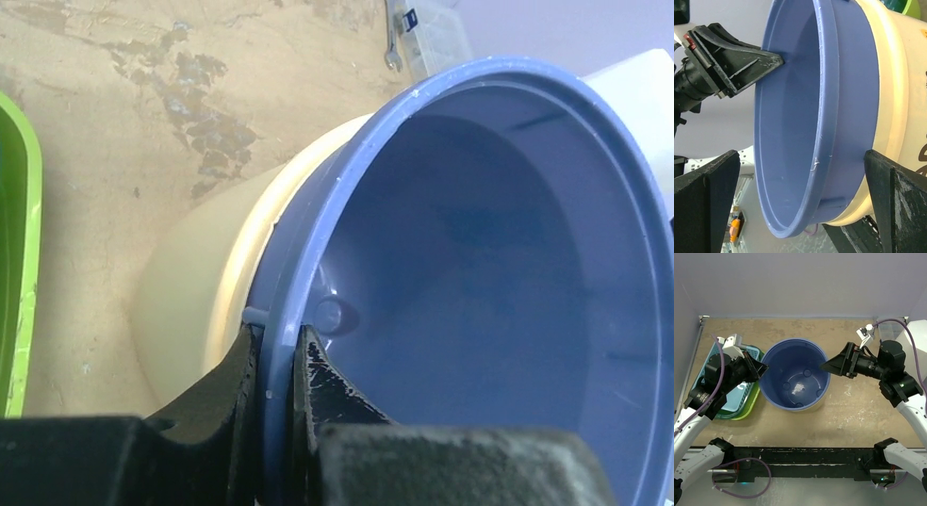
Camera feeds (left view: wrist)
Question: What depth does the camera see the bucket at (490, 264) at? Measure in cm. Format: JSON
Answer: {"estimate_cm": 26.7}

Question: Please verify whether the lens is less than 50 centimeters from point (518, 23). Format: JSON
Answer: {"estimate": false}

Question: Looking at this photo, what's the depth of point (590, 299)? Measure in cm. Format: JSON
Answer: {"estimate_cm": 26.0}

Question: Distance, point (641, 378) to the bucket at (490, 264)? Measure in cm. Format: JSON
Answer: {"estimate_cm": 9.6}

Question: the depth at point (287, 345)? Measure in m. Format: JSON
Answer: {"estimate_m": 0.116}

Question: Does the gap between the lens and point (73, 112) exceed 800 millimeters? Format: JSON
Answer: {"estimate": false}

